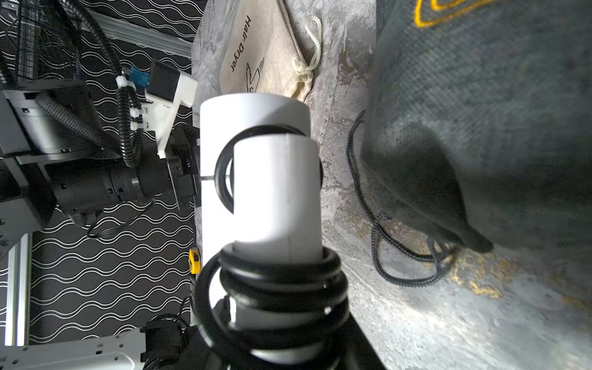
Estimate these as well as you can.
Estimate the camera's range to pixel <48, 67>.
57.3 centimetres

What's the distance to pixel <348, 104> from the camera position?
20.3 centimetres

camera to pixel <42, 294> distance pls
53.4 centimetres

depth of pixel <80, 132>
22.0 centimetres

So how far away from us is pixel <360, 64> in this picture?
19.2 centimetres

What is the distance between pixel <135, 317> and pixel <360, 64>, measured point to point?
82.1 centimetres

